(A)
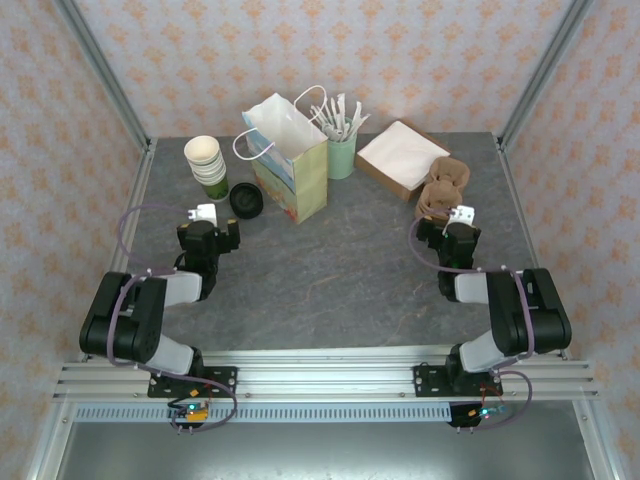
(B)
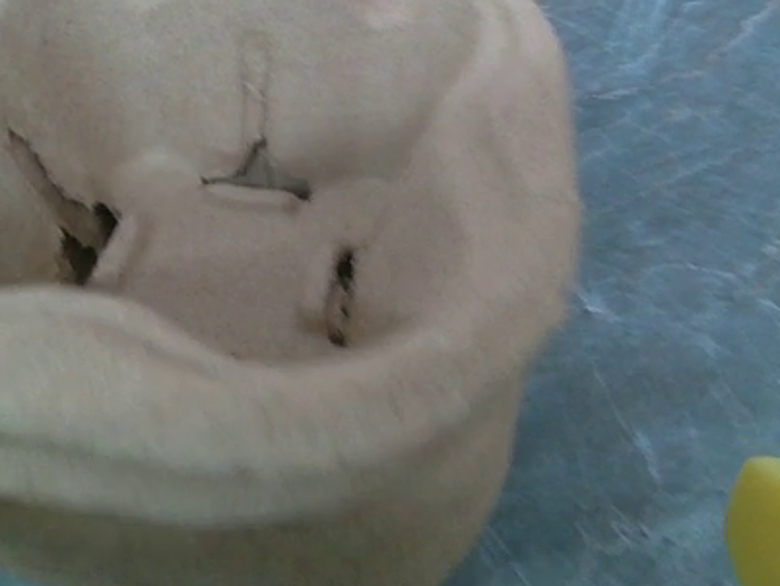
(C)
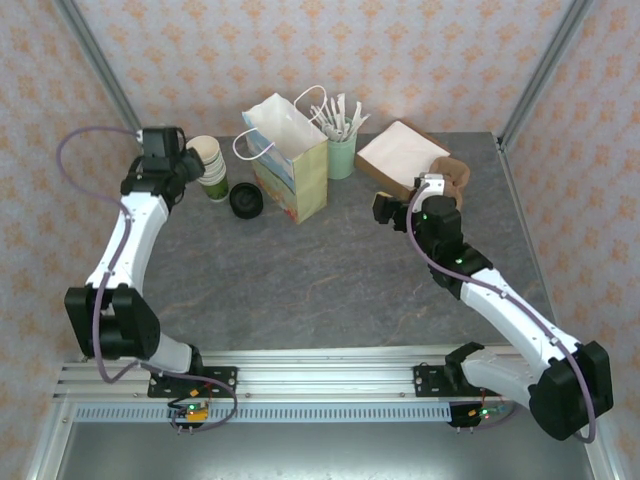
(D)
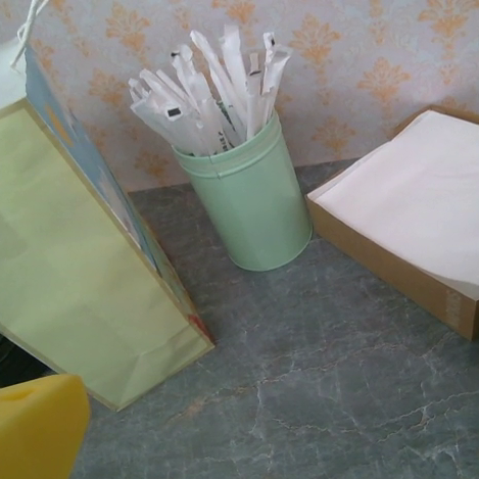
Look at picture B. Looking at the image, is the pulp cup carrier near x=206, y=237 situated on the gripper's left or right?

Pretty sure it's left.

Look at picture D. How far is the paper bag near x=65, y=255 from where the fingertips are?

23.0cm away.

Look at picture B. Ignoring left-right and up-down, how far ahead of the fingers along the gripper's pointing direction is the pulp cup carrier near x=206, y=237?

Around 5.8cm forward.

